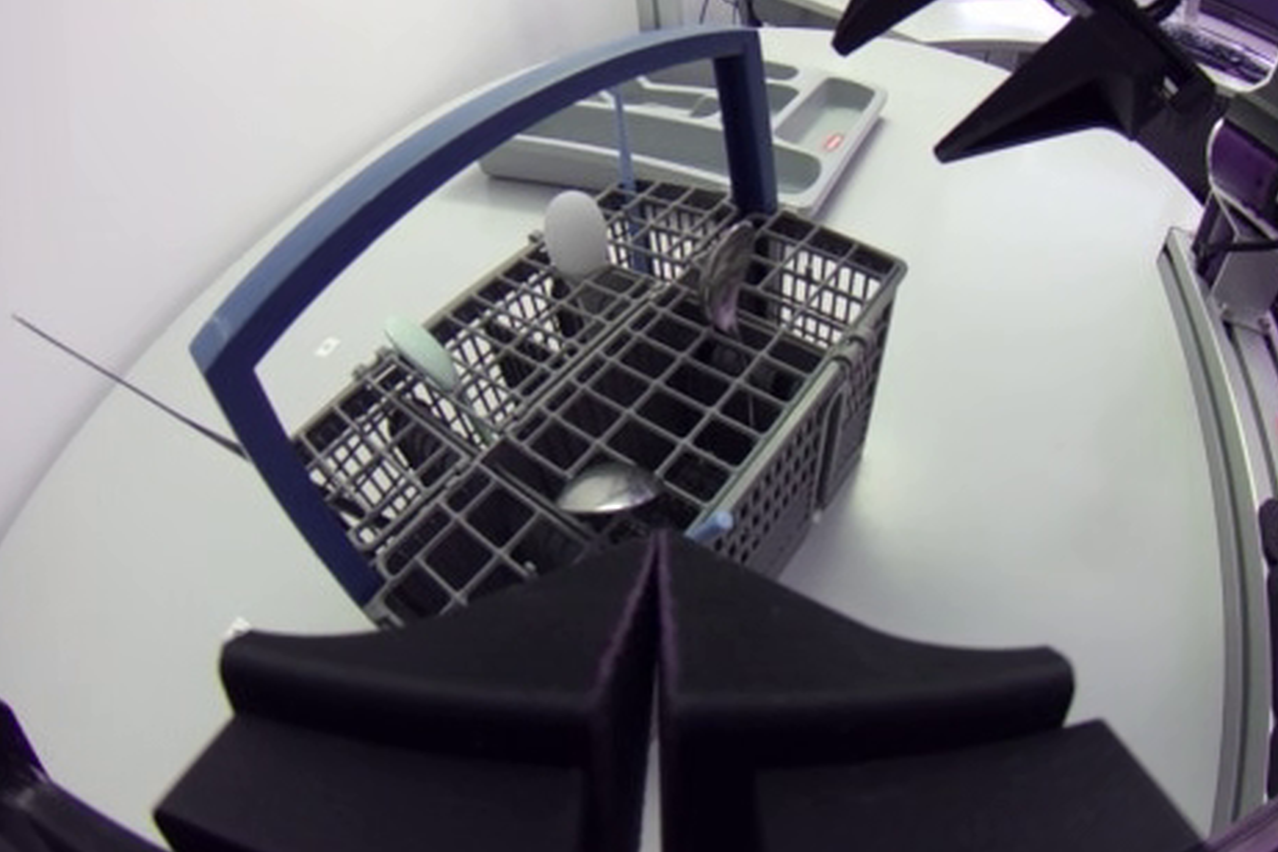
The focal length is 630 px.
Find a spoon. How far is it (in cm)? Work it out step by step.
Pixel: (612, 488)
Endpoints: (565, 488), (659, 488)
Apparent span = 659 − 565 = 94 px
Real span ≈ 2.6 cm
Depth = focal length × real span ÷ apparent span = 630 × 2.6 ÷ 94 = 17.4 cm
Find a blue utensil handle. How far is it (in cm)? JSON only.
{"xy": [421, 164], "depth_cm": 12.8}
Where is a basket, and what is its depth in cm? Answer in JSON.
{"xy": [421, 474], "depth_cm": 19.5}
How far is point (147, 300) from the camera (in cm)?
48.5
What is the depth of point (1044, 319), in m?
0.376
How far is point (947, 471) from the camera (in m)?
0.306
